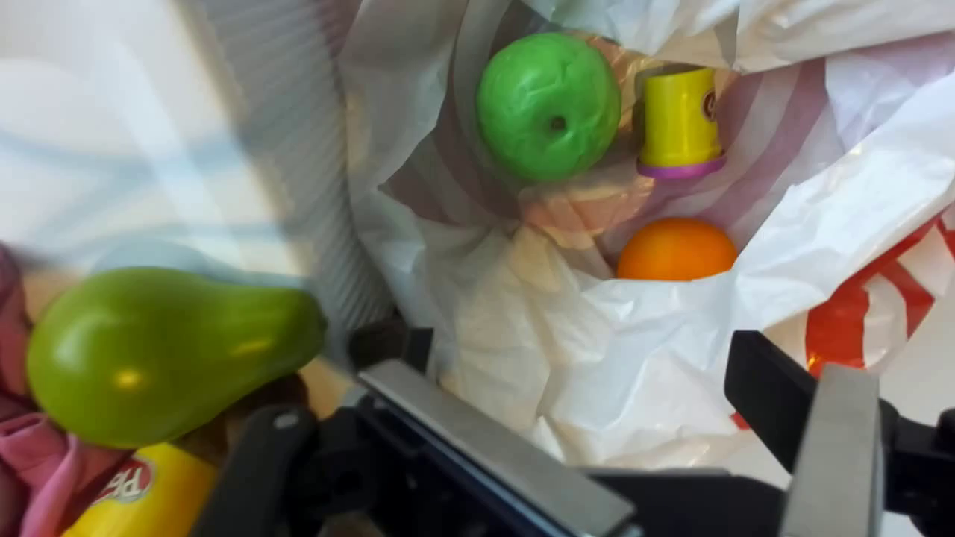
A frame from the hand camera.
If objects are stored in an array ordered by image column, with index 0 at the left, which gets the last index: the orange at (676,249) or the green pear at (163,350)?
the orange
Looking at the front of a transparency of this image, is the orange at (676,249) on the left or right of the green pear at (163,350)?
right
